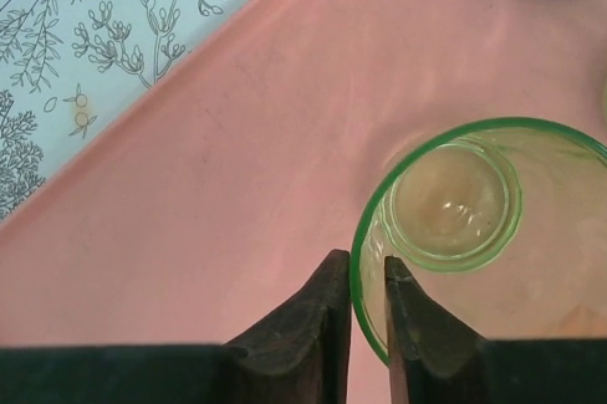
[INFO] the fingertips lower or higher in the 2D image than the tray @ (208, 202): lower
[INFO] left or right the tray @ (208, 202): left
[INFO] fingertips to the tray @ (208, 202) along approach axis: 7 centimeters
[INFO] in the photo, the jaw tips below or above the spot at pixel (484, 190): below
